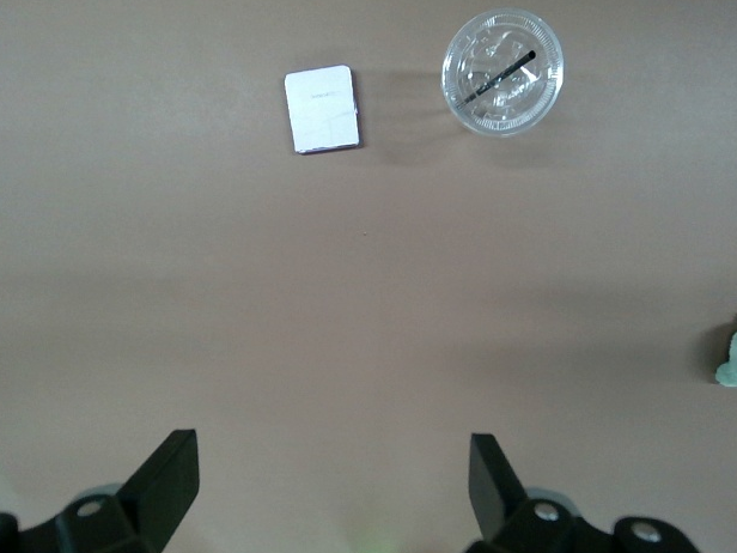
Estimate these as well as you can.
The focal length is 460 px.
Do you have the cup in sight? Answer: Yes
